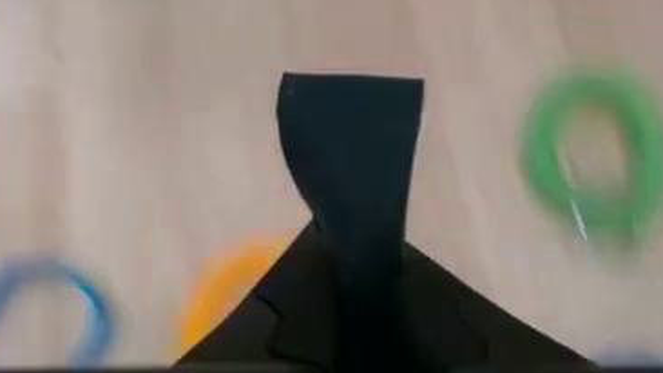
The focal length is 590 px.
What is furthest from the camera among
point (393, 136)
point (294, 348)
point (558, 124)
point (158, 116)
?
point (158, 116)

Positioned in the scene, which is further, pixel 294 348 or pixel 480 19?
pixel 480 19

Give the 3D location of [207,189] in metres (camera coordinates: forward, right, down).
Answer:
(0.209, -0.044, 0.001)

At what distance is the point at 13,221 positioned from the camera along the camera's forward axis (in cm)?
21.5

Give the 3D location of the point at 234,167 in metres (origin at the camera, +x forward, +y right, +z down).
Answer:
(0.209, -0.035, -0.007)

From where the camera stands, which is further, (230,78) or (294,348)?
(230,78)

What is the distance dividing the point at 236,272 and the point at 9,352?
0.281 feet

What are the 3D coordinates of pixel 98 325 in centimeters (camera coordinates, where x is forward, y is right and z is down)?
(20.1, -8.0, 4.7)

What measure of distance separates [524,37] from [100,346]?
0.182 meters

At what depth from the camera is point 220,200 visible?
0.680 ft

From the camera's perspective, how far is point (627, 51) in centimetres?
20.3

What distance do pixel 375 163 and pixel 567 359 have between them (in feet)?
0.114

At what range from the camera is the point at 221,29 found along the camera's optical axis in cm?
22.4

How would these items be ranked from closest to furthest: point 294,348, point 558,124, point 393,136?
point 294,348 → point 393,136 → point 558,124

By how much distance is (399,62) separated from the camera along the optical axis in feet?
0.695

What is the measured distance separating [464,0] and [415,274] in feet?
0.522

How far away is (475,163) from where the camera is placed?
0.200 m

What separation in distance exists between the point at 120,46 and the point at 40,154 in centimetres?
5.3

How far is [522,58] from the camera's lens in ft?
0.678

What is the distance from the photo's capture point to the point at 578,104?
19.8 cm

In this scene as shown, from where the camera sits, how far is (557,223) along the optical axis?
0.629ft

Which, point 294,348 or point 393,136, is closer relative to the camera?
point 294,348

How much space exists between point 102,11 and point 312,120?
18.6 cm
